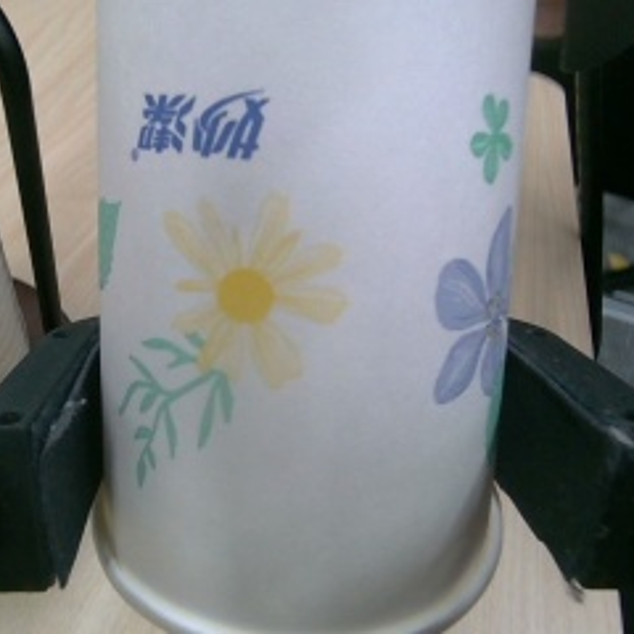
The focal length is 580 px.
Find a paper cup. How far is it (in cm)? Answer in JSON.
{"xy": [310, 122], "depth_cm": 5.2}
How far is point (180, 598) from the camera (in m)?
0.066
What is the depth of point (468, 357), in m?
0.060
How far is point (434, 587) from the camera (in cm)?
6.6
